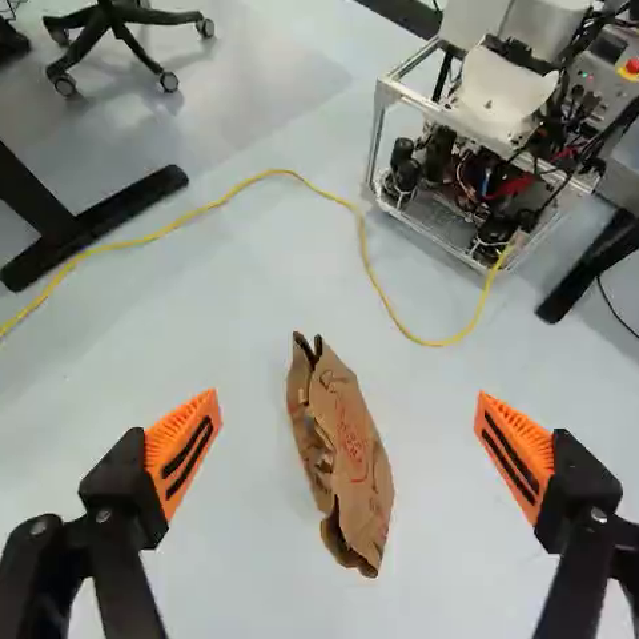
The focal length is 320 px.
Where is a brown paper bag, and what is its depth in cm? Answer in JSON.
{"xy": [342, 453], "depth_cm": 52.0}
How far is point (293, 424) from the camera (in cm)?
77.6
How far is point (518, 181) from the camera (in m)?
0.755
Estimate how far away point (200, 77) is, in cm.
125.4
